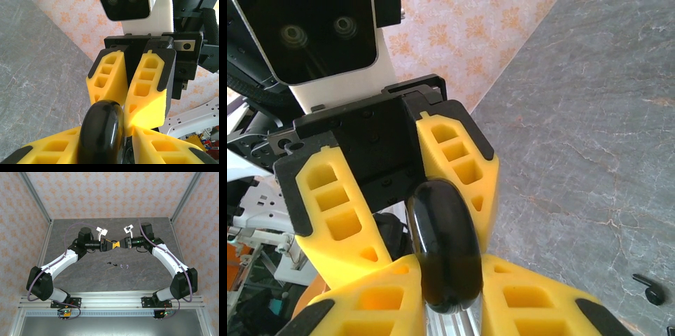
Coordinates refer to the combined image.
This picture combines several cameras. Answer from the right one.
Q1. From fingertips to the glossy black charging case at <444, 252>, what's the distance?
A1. 1.7 cm

